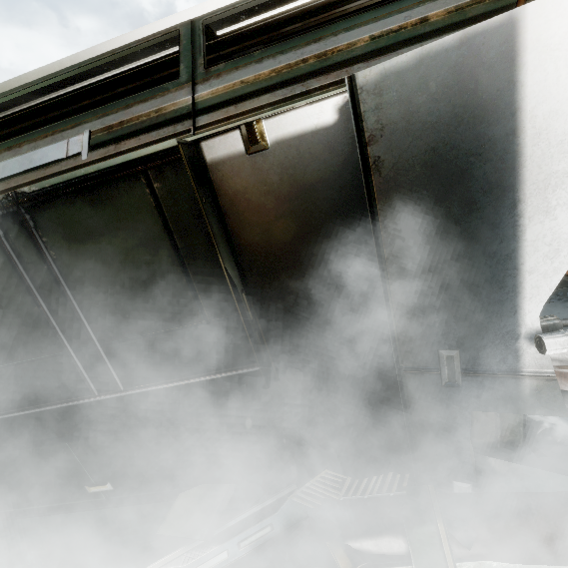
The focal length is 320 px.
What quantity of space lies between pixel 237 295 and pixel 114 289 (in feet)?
2.61

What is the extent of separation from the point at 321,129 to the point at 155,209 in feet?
3.47

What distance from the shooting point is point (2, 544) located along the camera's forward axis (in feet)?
9.49

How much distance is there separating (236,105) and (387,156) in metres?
1.05

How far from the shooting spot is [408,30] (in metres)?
1.88

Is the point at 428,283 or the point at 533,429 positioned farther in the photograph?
the point at 533,429

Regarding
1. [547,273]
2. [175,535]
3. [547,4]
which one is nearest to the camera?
[547,4]

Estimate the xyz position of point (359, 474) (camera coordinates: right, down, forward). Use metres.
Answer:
(0.63, 1.57, 2.55)

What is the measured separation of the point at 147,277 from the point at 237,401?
1.09 m

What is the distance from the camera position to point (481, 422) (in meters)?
2.37

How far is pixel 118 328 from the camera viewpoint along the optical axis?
2.21 meters

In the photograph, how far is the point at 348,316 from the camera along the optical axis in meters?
2.23

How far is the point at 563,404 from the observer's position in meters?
1.63

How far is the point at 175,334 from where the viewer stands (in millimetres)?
2185

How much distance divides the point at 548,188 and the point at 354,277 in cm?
108

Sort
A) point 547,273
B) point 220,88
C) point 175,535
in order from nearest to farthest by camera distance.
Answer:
point 547,273, point 220,88, point 175,535

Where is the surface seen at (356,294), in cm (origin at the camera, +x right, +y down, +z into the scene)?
(50, 8, 216)

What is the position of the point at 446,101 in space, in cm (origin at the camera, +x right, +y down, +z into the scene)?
(68, -75, 134)

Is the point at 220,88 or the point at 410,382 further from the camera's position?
the point at 220,88

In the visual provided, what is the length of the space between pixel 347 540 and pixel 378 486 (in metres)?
0.50

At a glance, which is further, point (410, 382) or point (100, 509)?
point (100, 509)

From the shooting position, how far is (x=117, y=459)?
2.68m

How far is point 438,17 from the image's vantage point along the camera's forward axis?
1.86m
